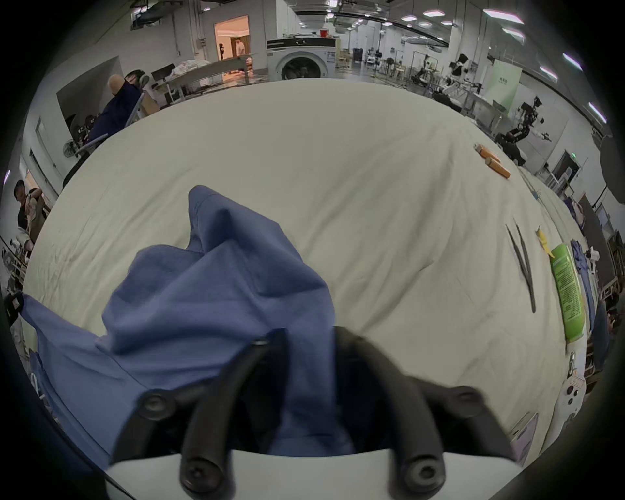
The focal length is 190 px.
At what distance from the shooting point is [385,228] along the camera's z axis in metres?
0.142

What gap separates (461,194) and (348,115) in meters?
0.232

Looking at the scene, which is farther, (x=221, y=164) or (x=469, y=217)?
(x=221, y=164)

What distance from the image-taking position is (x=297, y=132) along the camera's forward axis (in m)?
0.228

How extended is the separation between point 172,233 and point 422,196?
0.820ft

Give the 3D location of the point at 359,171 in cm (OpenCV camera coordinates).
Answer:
(5.0, -8.3, 18.0)

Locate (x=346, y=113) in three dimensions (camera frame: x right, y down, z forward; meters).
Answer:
(0.062, -0.251, 0.278)

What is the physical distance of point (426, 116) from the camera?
0.334 m

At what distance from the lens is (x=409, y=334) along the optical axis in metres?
0.102

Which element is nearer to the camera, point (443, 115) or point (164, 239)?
point (164, 239)

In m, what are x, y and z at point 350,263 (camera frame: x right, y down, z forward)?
(0.026, 0.009, 0.127)

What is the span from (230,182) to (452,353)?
0.246 meters

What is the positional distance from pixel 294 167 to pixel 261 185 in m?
0.041

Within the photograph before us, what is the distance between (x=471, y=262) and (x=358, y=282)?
11.3 cm

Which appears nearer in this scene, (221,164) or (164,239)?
(164,239)

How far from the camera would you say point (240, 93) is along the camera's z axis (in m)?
0.411

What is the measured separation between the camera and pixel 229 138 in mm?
228

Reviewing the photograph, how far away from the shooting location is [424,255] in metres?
0.130

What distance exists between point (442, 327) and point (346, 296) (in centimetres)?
7.5

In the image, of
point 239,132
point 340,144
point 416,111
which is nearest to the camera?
point 340,144

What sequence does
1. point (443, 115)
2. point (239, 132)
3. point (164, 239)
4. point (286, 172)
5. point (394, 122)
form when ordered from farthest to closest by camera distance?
point (443, 115) → point (394, 122) → point (239, 132) → point (286, 172) → point (164, 239)

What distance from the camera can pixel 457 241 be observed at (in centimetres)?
13.8

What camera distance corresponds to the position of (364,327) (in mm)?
105
